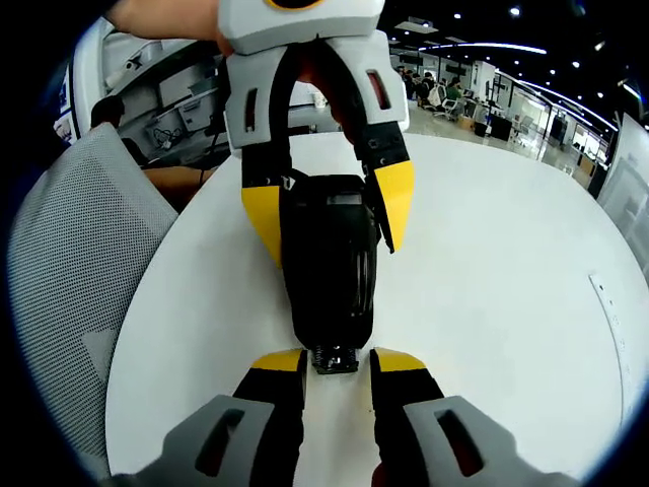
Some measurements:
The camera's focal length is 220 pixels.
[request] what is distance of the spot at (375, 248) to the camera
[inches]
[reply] 4.2
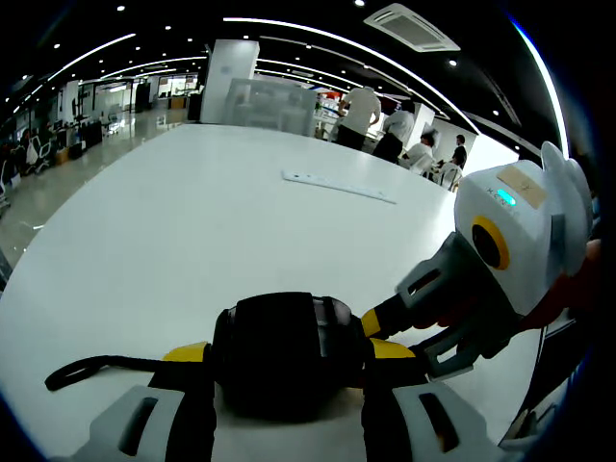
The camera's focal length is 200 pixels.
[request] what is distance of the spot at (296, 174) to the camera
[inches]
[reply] 16.3
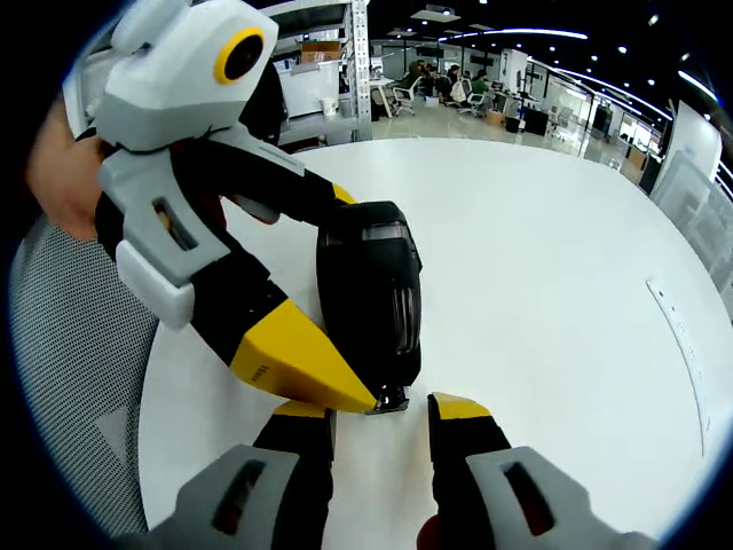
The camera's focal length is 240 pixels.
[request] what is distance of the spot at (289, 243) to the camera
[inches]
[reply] 9.1
